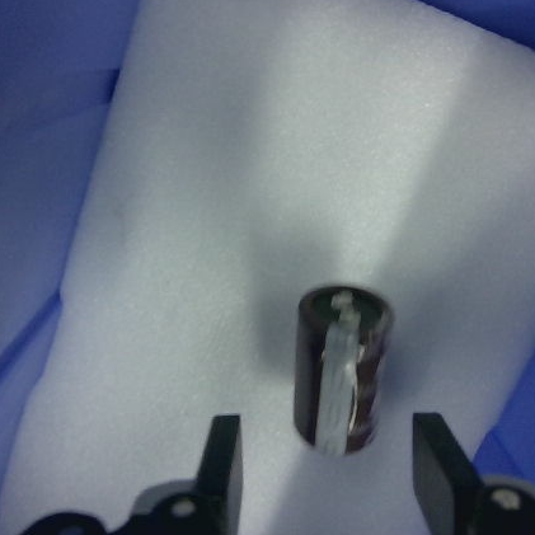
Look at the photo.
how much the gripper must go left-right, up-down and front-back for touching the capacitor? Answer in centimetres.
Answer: Right 0.9 centimeters, up 2.1 centimeters, forward 4.2 centimeters
